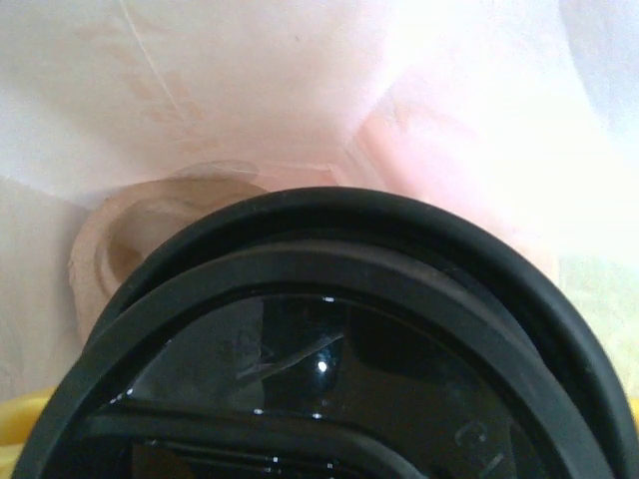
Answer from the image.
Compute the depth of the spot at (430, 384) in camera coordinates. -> approximately 7.5 cm
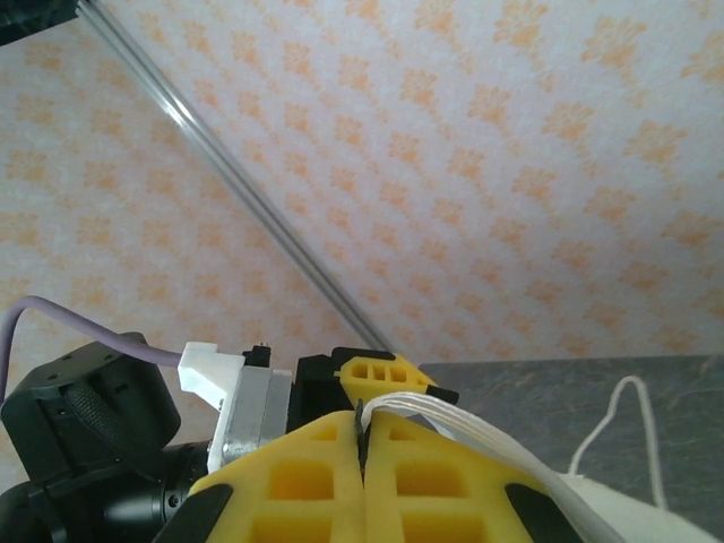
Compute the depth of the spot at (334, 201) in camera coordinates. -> approximately 80.1 cm
